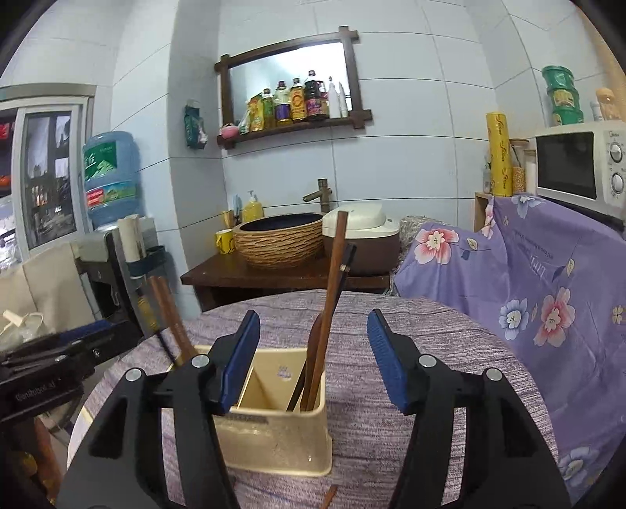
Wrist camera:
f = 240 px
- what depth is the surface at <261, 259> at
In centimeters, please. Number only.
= 81.2
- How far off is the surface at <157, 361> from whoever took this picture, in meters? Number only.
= 0.377
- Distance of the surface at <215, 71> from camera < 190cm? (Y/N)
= Y
